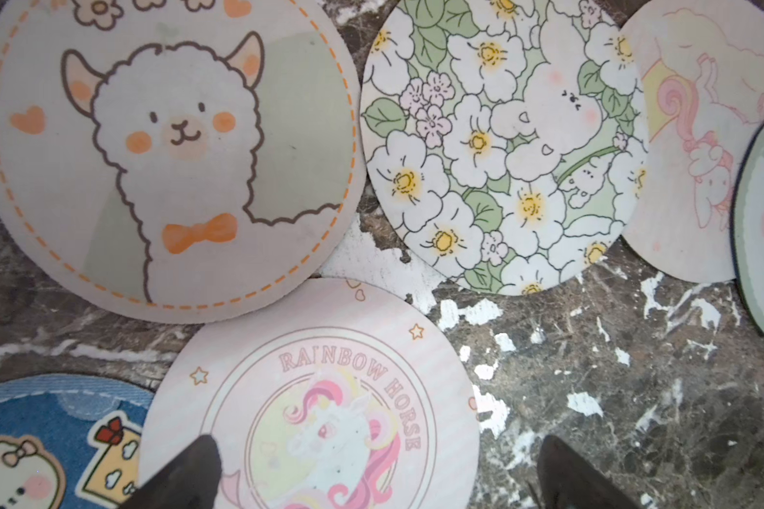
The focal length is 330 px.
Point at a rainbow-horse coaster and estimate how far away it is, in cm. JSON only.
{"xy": [324, 374], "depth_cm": 17.7}
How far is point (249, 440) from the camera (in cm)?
17.1
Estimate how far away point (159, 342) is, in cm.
16.5
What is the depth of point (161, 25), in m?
0.16
